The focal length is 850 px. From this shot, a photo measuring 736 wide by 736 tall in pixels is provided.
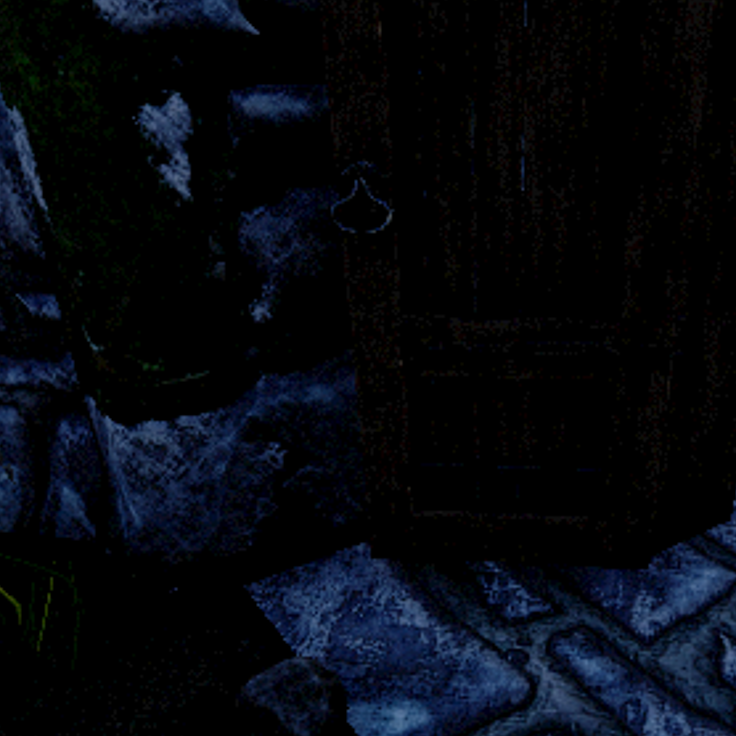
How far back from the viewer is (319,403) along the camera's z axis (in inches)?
94.0

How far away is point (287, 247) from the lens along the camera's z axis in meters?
2.21

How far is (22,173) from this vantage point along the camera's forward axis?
2456 millimetres

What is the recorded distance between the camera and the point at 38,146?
202 cm

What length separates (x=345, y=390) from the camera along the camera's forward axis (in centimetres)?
241

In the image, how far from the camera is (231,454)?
2305 millimetres

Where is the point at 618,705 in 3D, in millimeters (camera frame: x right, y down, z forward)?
(593, 804, 1855)

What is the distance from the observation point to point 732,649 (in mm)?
1991

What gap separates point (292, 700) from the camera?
1.88m

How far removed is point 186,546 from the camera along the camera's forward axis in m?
2.34

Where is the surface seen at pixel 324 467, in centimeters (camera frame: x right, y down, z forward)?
(-12, 30, 246)
